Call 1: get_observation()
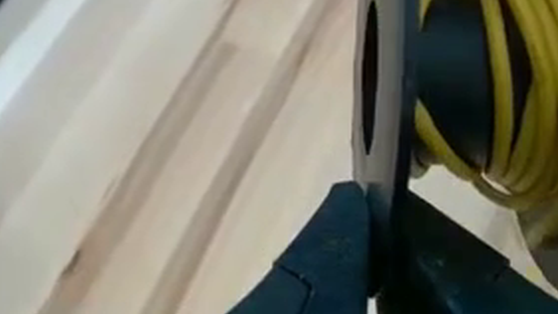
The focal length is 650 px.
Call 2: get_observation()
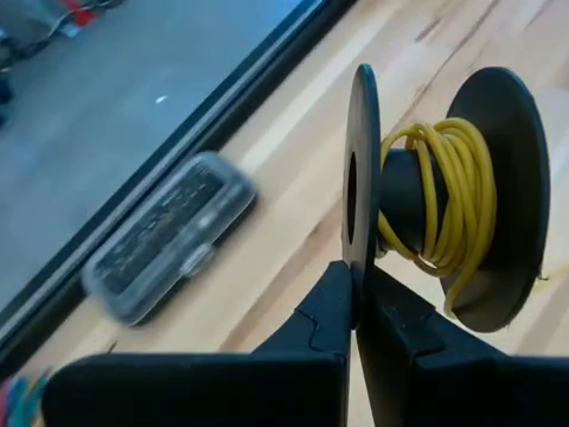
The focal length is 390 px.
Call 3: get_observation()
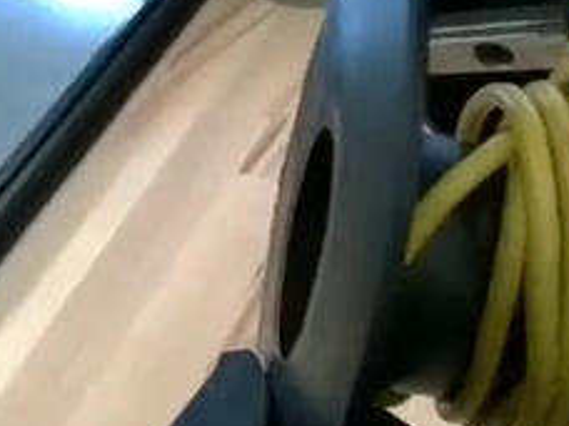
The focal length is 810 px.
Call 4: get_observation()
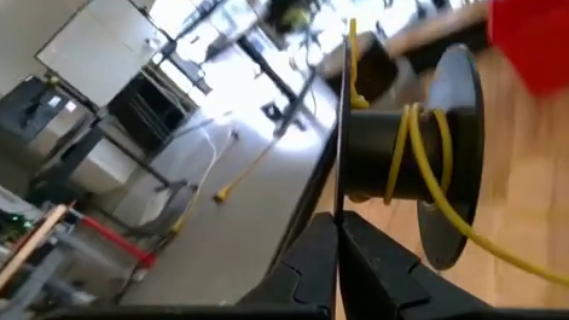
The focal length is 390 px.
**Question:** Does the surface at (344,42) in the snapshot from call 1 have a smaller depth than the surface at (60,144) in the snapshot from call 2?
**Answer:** Yes.

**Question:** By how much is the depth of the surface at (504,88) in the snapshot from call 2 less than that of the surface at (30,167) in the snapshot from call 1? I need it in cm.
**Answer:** 23.3 centimetres.

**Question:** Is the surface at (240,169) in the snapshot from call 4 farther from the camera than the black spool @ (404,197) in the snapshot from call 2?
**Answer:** Yes.

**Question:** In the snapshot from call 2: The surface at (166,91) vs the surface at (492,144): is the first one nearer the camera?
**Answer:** No.

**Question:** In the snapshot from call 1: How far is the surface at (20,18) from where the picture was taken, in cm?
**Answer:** Approx. 38.1 centimetres.

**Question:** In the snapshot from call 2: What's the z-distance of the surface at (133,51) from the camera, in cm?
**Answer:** Approx. 224.7 centimetres.

